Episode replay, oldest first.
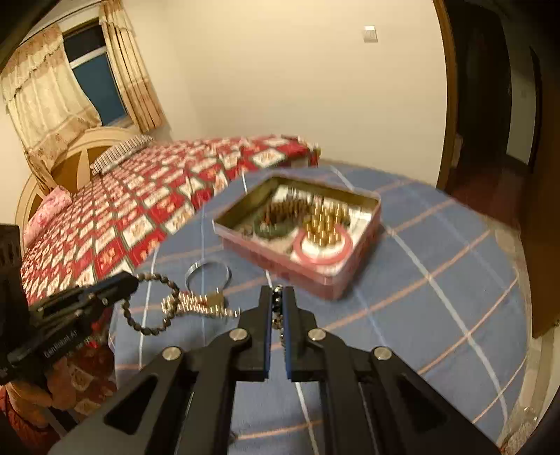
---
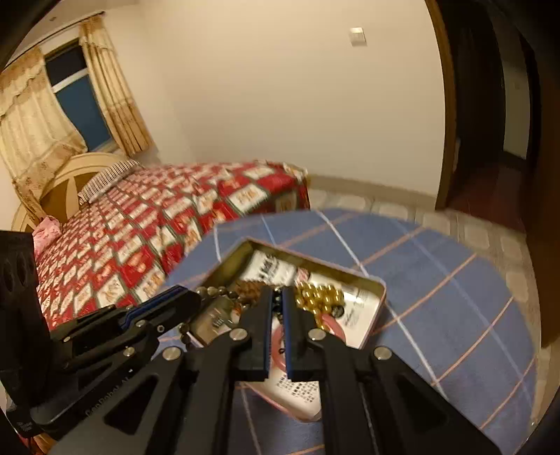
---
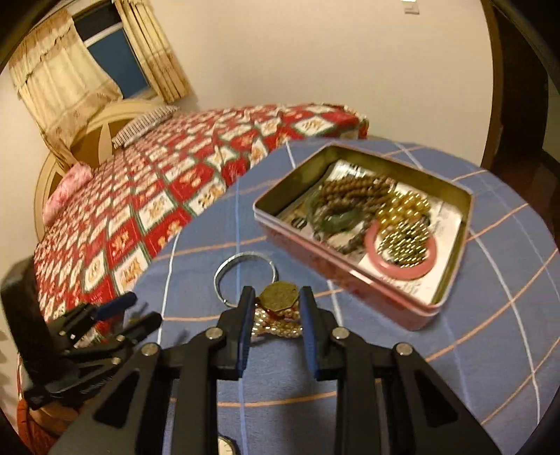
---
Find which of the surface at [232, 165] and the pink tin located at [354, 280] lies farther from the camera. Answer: the surface at [232, 165]
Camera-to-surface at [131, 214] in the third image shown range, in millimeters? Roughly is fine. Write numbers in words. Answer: three hundred eighty-nine millimetres
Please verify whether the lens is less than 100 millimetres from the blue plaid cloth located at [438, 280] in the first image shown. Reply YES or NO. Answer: NO
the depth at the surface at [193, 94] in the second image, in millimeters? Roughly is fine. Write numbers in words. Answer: one thousand five hundred ninety millimetres
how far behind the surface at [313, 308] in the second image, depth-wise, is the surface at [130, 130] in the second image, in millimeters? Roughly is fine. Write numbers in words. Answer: one thousand three hundred twelve millimetres
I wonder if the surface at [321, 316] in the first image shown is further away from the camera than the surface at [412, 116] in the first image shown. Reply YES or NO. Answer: NO
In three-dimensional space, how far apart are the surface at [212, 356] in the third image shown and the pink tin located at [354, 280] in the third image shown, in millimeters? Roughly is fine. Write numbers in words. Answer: one hundred twenty-three millimetres
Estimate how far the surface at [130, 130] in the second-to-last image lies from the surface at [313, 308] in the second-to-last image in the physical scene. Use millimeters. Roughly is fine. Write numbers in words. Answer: two thousand two hundred thirty-nine millimetres
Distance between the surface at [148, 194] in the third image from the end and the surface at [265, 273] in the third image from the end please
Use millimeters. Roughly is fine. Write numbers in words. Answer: four hundred ninety-four millimetres
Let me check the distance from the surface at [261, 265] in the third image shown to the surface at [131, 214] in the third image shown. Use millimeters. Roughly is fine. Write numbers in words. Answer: three hundred forty-six millimetres
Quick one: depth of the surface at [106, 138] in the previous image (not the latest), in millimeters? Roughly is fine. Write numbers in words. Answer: one thousand four hundred fifty-eight millimetres
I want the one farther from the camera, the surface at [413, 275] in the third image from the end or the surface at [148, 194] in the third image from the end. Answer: the surface at [148, 194] in the third image from the end
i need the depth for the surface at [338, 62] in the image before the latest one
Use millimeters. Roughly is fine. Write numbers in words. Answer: eight hundred fifty-one millimetres
